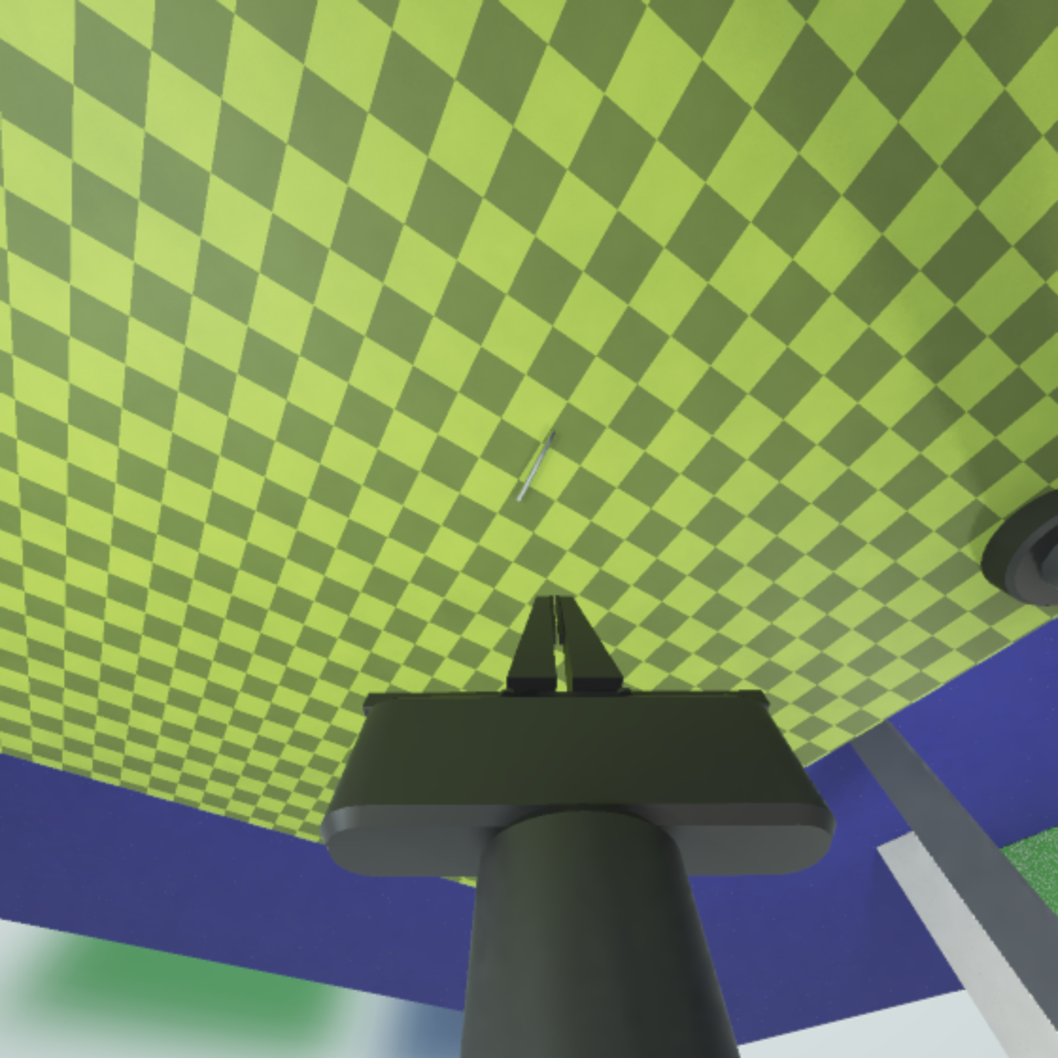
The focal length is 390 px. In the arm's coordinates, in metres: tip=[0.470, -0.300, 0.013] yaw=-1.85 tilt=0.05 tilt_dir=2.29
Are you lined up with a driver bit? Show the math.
Driver bit: pixel (537, 463)
Spot straight below the gripper: (549, 497)
Gap right in the image ≈ -0.008 m
Gap up in the image ≈ 0.026 m
Image right, in the arm's axes = (cos(yaw), sin(yaw)) = (cos(-1.85), sin(-1.85)) = (-0.276, -0.961)
Image up, in the arm's axes = (-sin(yaw), cos(yaw)) = (0.961, -0.276)
Move = gap right × image right + gap up × image up = -0.008 × (-0.276, -0.961) + 0.026 × (0.961, -0.276) = (0.027, 0.001) m
New position = tip + move = (0.470, -0.300) + (0.027, 0.001) = (0.497, -0.299) m
Length of the move = √(0.027² + 0.001²) = 0.027 m
Lined up (within 0.02 m)? 0.027 ≥ 0.02, so no
